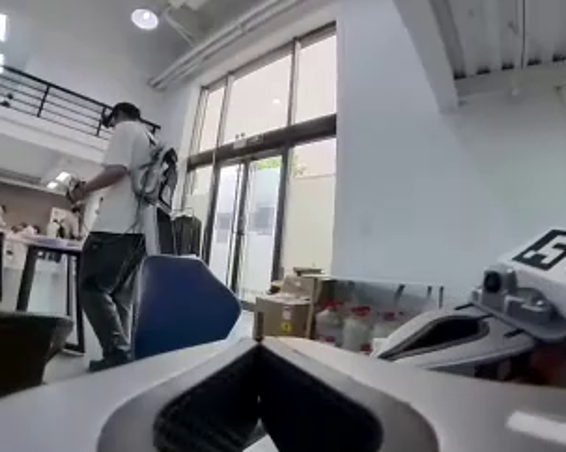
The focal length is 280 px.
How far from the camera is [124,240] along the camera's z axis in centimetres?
138.2

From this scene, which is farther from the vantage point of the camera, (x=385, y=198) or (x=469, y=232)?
(x=385, y=198)

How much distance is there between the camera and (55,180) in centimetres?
586.7

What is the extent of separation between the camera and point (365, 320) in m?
2.213

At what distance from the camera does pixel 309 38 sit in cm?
418.2

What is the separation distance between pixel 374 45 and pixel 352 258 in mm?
2639

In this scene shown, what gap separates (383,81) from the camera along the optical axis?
298.5 cm

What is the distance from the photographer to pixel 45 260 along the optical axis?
466.1 cm

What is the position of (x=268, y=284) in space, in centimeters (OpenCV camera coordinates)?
(-21.1, 85.5, 405.0)

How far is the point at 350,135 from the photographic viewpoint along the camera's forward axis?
3.185 m

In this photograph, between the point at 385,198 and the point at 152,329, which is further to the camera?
the point at 385,198

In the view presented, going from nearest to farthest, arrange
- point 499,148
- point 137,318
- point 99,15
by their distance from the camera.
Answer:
point 137,318
point 499,148
point 99,15

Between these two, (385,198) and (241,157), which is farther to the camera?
(241,157)

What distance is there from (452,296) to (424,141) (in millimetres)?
1523

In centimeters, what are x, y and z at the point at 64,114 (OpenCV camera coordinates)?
(-430.6, -215.4, 438.1)

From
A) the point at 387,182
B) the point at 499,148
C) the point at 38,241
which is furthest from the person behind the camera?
the point at 387,182

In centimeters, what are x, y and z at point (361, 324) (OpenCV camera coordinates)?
(62.8, 78.6, 218.9)

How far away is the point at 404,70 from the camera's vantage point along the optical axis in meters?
2.838

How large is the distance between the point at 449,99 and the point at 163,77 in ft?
19.119

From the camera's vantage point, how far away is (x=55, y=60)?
13.248 ft

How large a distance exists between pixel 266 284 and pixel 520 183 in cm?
328.9

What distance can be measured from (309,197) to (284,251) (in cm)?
83.1

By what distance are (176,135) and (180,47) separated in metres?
2.326
